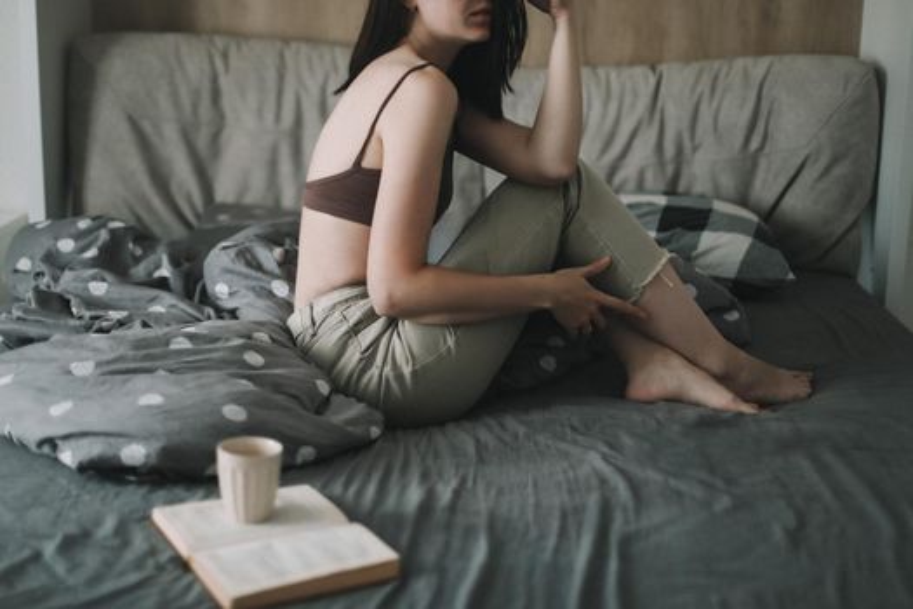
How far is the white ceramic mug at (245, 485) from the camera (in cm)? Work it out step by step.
Opposite edges: (249, 436), (249, 524)
True size ≈ 8.8 cm
Size in pixels = 524 − 436 = 88 px
Focal length ≈ 1180 px
Distance from the camera = focal length × true size ÷ size in pixels = 1180 × 8.8 ÷ 88 = 118.0 cm
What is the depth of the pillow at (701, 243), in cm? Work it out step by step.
Opposite edges: (621, 195), (793, 280)
True size ≈ 38.1 cm
Size in pixels = √((793 − 621)² + (280 − 195)²) = 192 px
Distance from the camera = focal length × true size ÷ size in pixels = 1180 × 38.1 ÷ 192 = 234.2 cm
